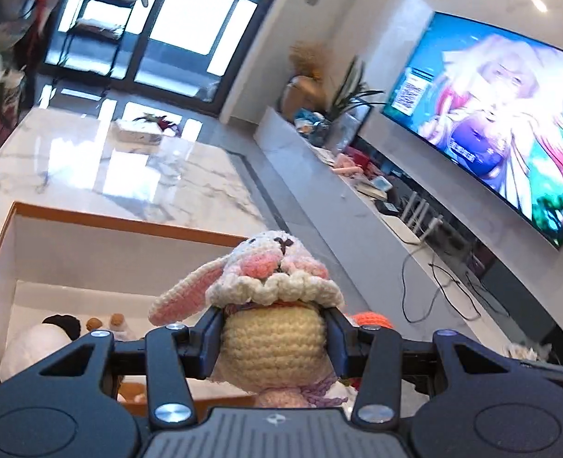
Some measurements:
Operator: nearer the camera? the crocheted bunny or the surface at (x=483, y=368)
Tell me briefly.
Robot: The surface at (x=483, y=368), it seems.
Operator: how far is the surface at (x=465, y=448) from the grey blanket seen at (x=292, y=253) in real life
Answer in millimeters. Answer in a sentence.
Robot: I can't tell, because I don't see any grey blanket.
